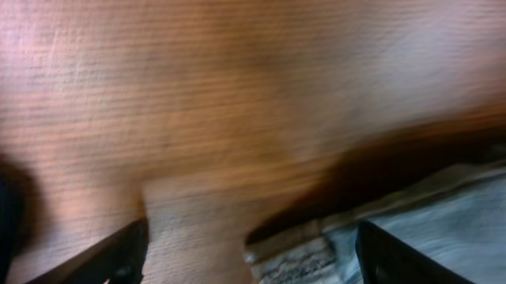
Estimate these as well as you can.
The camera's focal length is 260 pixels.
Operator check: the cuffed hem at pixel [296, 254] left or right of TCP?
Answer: Right, no doubt.
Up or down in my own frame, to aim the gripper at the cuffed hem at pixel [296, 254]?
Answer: Move down.
